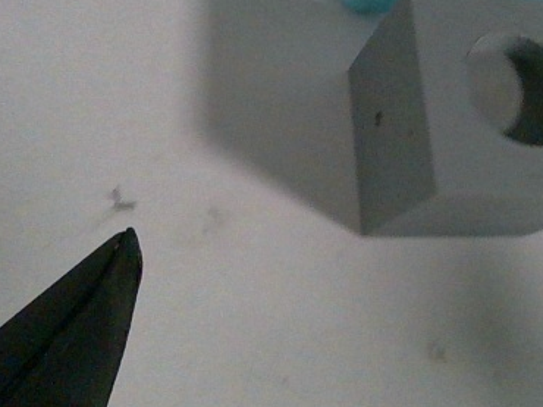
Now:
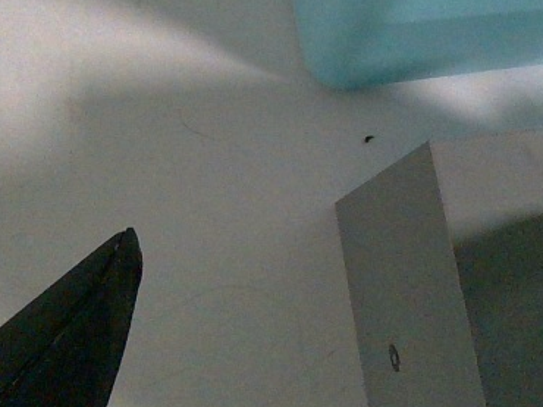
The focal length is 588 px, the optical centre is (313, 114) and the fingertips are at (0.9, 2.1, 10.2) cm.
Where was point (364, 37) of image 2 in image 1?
out of view
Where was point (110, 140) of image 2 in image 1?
[223, 16]
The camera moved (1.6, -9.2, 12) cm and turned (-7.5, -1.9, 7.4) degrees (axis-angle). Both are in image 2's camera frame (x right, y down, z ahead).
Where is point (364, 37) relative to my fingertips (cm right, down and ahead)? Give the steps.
Same point in image 1: out of view, so can't triangulate
Depth ~ 14.2 cm
Right of the camera = (x - centre x) * depth / focal length = (364 - 313) * 14.2 / 588 = 1.2 cm
Down from the camera = (y - centre y) * depth / focal length = (37 - 114) * 14.2 / 588 = -1.9 cm
Offset = (right, down, depth) - fingertips = (1.2, -1.9, 14.2) - (0.9, 2.1, 10.2) = (0.3, -4.0, 4.0) cm
Between the fingers? no
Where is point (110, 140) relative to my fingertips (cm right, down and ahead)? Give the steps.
Same point in image 1: (223, 16)
Lens distortion: small
Without the rotation = (223, 16) rotated by (7.5, 1.9, -7.4) degrees = (223, -53)
Disparity in y = -53 - 140 = -193 px
Pixels from centre = -53 - 114 = -167 px
Depth = (focal length * move down - pixels from centre * move ahead) / disparity = (588 * (-9.2) - (-167) * 12) / (-193) = (-5409.6 - (-2004)) / (-193) = -3405.6 / (-193) = 17.6 cm
Right of the camera = (x - centre x) * depth / focal length = (110 - 313) * 17.6 / 588 = -6.1 cm
Down from the camera = (y - centre y) * depth / focal length = (140 - 114) * 17.6 / 588 = 0.8 cm
Offset = (right, down, depth) - fingertips = (-6.1, 0.8, 17.6) - (0.9, 2.1, 10.2) = (-7.0, -1.3, 7.4) cm
Between the fingers? no
